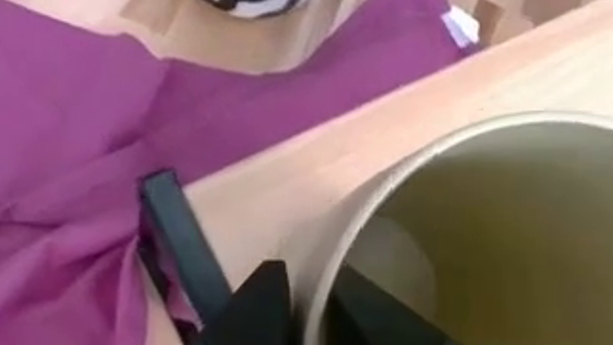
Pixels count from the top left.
jaws-to-beige cup at (545, 294) translation:
right: 6.0 cm, then down: 2.2 cm, then forward: 3.3 cm
